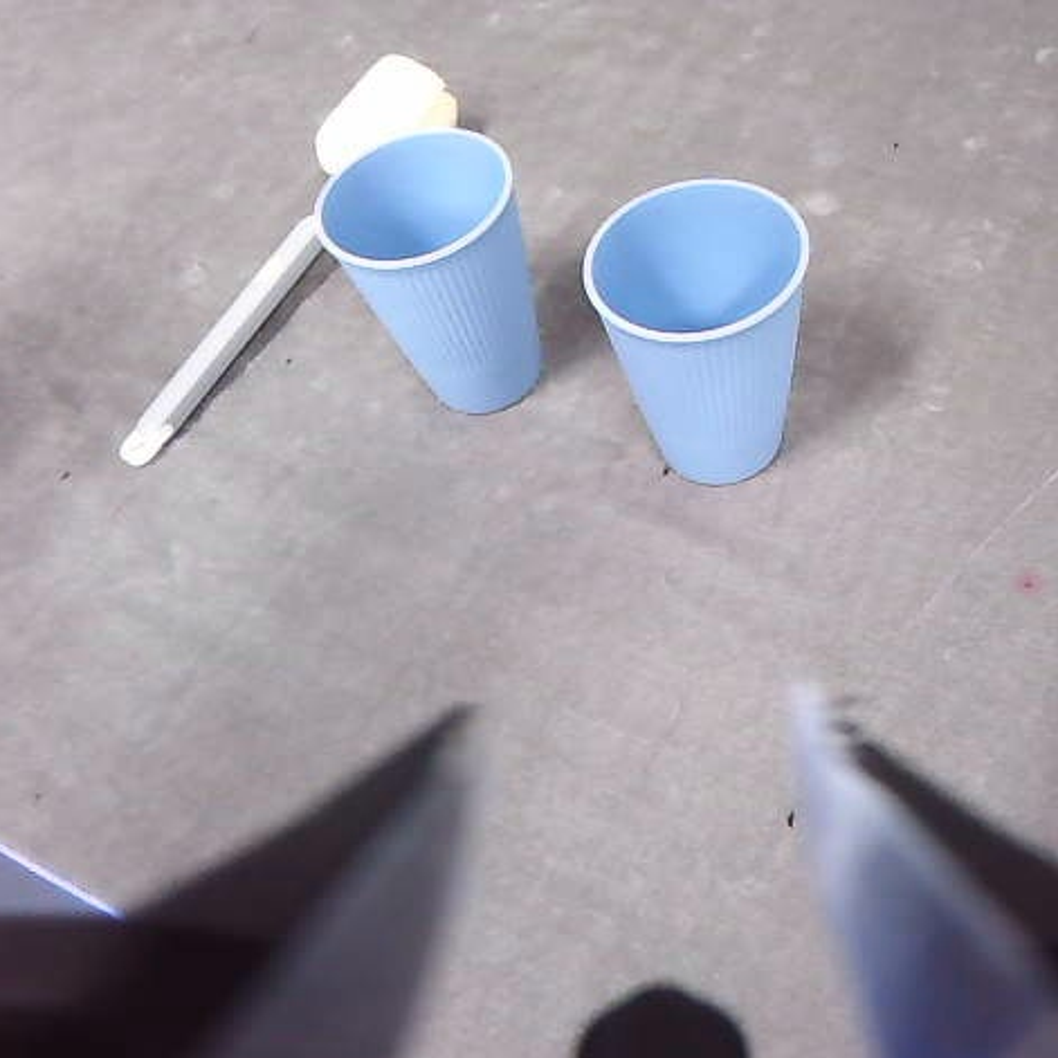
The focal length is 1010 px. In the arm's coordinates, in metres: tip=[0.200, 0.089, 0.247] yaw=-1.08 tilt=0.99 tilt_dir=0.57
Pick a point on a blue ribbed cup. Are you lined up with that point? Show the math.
Blue ribbed cup: at (416, 219)
Going straight down, the gripper lands at: (721, 1045)
Offset right in the image ≈ -0.121 m
Offset up in the image ≈ 0.320 m
Image right, in the arm's axes = (cos(yaw), sin(yaw)) = (cos(-1.08), sin(-1.08)) = (0.471, -0.882)
Image up, in the arm's axes = (-sin(yaw), cos(yaw)) = (0.882, 0.471)
Move = offset right × image right + offset up × image up = -0.121 × (0.471, -0.882) + 0.320 × (0.882, 0.471) = (0.225, 0.257) m
Target = tip + move = (0.200, 0.089) + (0.225, 0.257) = (0.425, 0.346) m
Length of the move = √(0.225² + 0.257²) = 0.342 m
Lined up (within 0.02 m)? 0.342 ≥ 0.02, so no
